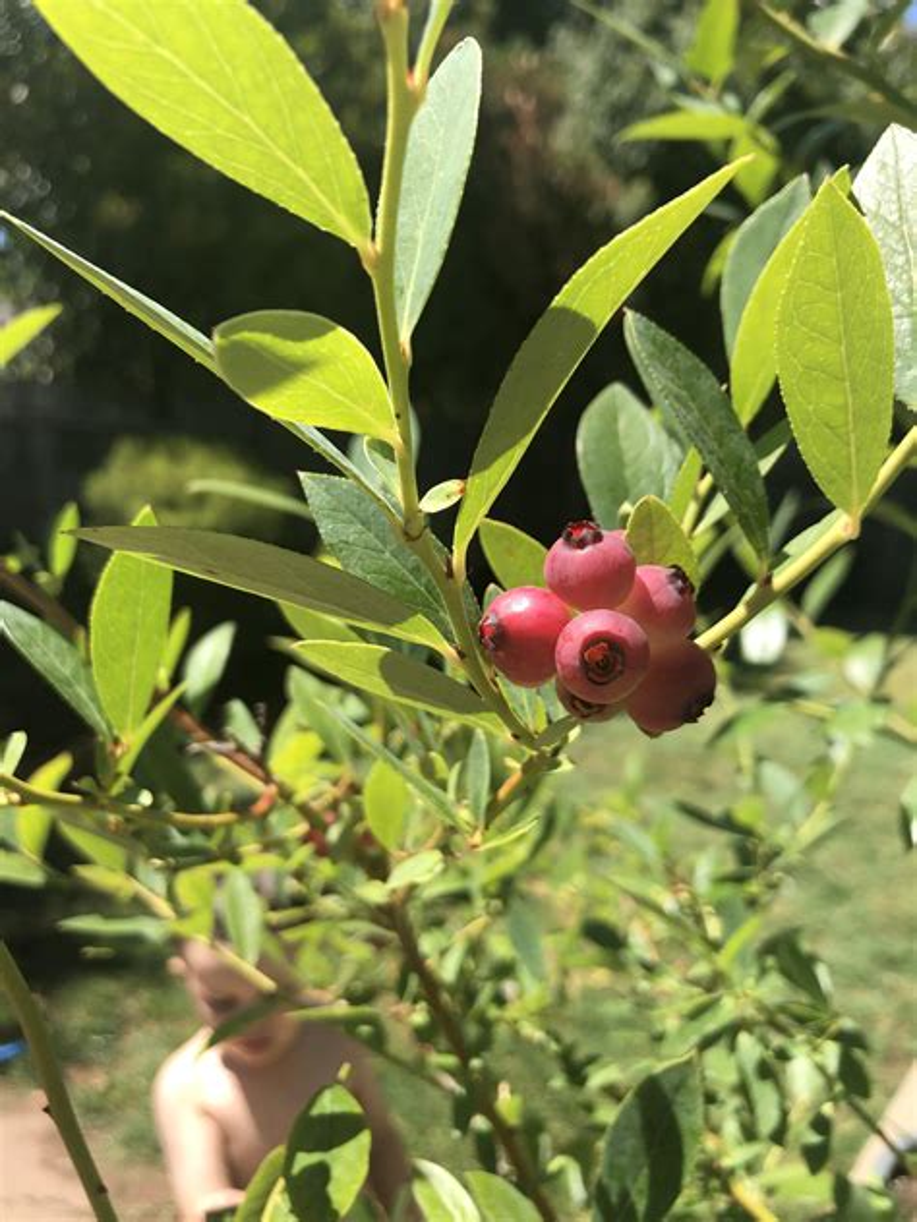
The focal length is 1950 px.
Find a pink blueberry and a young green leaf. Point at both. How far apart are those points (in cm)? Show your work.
Pink blueberry: pixel (523, 633), depth ≈ 25.4 cm
Young green leaf: pixel (567, 343), depth ≈ 23.8 cm
Difference across the image ≈ 3.6 cm
Depth difference = 25.4 − 23.8 = 1.6 cm
Straight-line distance = √(difference across the image² + depth difference²) = √(3.6² + 1.6²) = 3.9 cm
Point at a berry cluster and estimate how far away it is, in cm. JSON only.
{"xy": [604, 633], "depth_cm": 24.3}
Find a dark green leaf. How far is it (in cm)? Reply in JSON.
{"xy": [703, 422], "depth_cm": 27.4}
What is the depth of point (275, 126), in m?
0.211
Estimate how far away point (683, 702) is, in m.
0.251
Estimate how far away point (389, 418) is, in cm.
23.3
